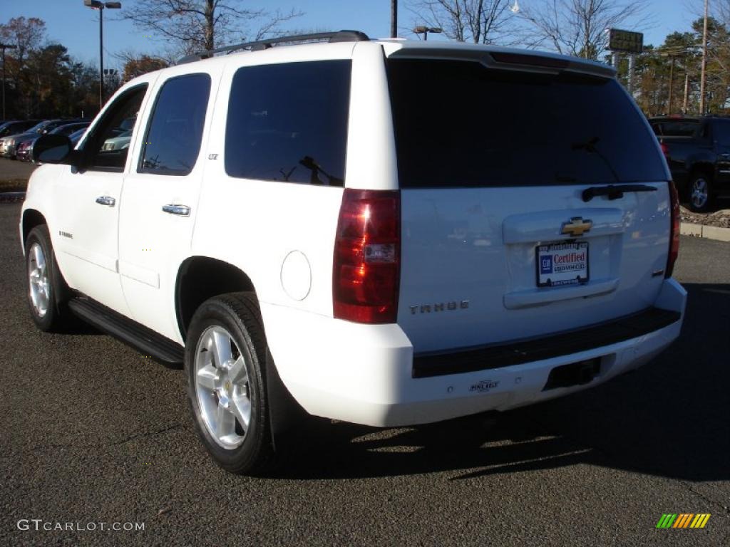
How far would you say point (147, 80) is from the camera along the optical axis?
4668 millimetres

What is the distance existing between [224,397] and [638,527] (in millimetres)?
1963

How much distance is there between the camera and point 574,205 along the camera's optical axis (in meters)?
3.43

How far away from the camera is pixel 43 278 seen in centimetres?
593

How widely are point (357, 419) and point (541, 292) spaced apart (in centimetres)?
98

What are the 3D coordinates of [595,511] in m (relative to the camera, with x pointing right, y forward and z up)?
(1.01, 3.36, -1.05)

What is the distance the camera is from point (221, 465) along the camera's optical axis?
364 cm

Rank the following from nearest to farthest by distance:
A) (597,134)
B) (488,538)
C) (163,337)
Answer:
(488,538)
(597,134)
(163,337)

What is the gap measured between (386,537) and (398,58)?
1.96m

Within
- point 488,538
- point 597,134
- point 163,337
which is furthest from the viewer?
point 163,337

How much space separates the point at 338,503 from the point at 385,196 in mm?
1404

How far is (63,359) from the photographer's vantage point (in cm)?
533

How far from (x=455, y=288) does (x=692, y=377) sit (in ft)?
9.44

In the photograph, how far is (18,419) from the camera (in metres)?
4.25

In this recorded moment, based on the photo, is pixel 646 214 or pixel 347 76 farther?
pixel 646 214

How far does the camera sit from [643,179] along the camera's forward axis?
12.6ft

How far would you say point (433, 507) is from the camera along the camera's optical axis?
3.37 metres

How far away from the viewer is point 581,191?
346 cm

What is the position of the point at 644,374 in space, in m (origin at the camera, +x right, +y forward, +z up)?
(1.91, 5.23, -0.70)

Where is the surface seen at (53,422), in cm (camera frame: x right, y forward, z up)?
(-172, 423, -82)

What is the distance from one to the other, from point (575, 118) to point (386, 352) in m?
1.58

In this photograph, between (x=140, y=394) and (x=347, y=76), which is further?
(x=140, y=394)
